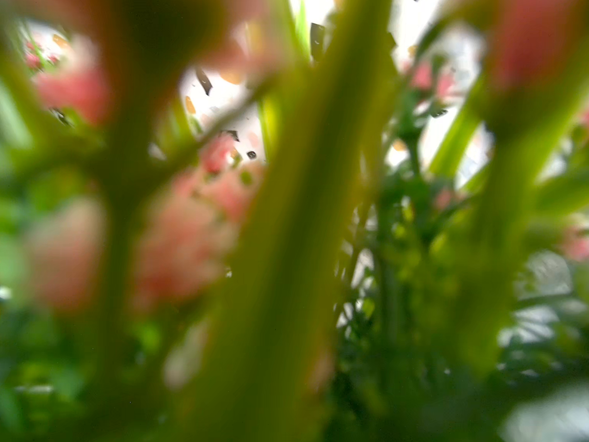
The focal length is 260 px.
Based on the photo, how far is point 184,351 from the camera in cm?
6.5

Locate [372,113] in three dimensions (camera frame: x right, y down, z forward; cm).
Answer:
(1.6, -2.1, 5.4)

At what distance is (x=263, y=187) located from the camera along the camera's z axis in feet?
0.202

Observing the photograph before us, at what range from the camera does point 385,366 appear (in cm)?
8.7

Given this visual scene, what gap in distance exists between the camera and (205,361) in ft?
0.255

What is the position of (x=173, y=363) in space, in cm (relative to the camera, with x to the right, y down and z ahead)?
(-3.0, 3.3, 6.4)

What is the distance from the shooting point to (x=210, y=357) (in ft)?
0.253

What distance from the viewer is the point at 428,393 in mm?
67

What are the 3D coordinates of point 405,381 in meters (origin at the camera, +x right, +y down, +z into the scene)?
(0.031, 0.042, 0.073)

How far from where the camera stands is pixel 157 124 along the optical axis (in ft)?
0.190

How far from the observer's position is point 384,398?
8.8cm

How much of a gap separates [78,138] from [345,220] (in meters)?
0.061

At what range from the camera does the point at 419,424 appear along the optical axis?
0.068 metres
